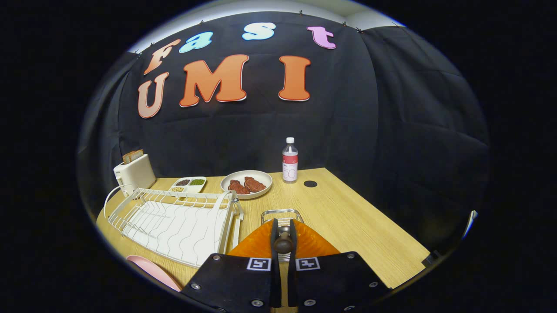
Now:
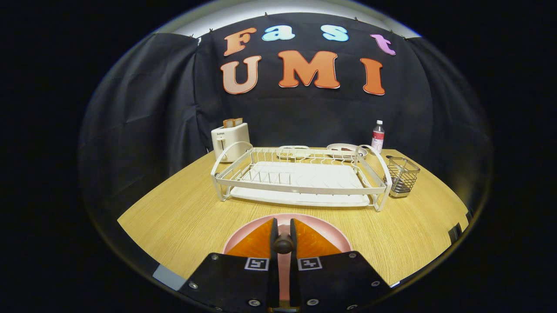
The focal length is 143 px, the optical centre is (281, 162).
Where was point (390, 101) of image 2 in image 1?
[317, 108]
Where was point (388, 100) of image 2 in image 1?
[314, 106]
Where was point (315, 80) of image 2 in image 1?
[217, 93]
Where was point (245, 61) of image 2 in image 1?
[156, 79]
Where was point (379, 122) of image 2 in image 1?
[290, 141]
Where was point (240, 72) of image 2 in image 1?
[151, 93]
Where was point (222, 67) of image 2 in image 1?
[139, 87]
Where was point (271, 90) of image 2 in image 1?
[175, 111]
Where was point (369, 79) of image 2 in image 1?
[288, 82]
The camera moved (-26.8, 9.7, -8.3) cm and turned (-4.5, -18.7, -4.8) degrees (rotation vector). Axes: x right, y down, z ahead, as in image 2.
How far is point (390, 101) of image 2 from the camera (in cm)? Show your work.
Same point in image 1: (317, 108)
Lens distortion: too large to triangulate
Depth by eye ≈ 60.8 cm
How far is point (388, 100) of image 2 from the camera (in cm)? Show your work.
Same point in image 1: (314, 106)
Lens distortion: too large to triangulate
Depth by eye ≈ 60.9 cm
